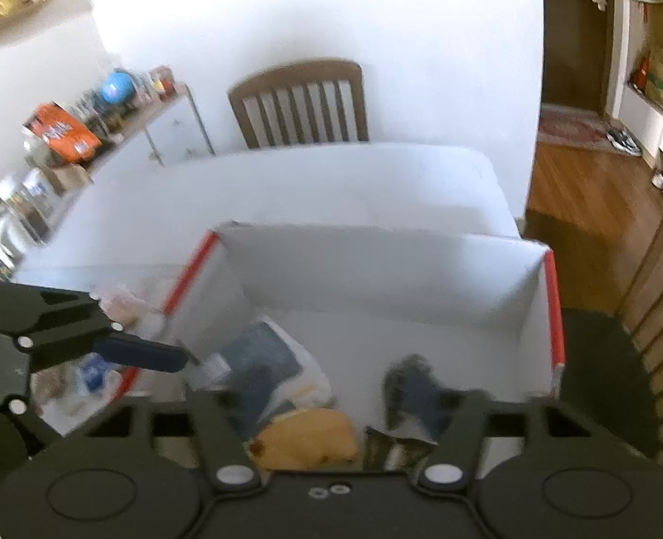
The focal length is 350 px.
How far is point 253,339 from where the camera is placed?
0.893ft

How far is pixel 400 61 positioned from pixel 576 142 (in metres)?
1.658

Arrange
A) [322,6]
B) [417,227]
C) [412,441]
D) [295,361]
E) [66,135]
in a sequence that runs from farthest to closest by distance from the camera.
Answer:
[322,6] > [66,135] > [417,227] > [295,361] > [412,441]

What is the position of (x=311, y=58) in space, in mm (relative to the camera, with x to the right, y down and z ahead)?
(-72, -722, 1052)

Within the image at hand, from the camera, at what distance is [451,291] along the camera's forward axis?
280 millimetres

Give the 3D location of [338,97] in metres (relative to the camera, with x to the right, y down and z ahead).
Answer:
(0.022, -0.591, 1.112)

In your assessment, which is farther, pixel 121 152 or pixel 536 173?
pixel 536 173

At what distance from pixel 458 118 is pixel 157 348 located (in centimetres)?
121.2

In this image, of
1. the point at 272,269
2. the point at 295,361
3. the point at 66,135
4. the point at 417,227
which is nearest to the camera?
the point at 295,361

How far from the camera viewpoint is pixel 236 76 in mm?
1140

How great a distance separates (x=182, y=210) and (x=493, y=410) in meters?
0.581

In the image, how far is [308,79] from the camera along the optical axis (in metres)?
1.054

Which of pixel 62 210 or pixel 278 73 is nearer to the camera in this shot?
pixel 62 210

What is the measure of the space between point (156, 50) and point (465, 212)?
4.408 ft

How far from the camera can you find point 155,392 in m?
0.231

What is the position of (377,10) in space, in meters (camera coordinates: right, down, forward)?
(0.136, -0.816, 0.886)

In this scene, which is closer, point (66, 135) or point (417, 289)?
point (417, 289)

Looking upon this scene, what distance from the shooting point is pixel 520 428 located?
74mm

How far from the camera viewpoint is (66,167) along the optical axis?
0.790m

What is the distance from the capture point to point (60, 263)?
1.845ft

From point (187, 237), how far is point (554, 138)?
92.52 inches

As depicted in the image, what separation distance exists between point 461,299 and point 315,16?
108.1cm

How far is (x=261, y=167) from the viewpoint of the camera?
1.954 feet
